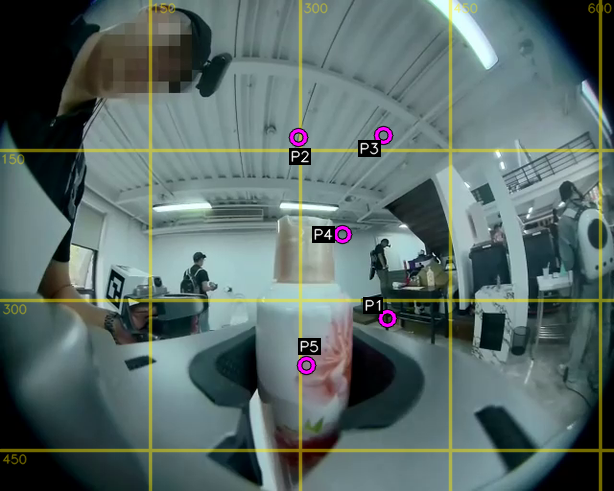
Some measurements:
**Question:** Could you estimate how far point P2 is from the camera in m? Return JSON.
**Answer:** {"answer_m": 1.51}

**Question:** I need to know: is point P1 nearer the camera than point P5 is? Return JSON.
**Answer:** {"answer": false}

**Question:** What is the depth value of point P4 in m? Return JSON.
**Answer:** {"answer_m": 4.20}

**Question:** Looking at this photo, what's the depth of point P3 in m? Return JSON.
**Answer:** {"answer_m": 1.48}

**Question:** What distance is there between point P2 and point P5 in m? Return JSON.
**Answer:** {"answer_m": 2.01}

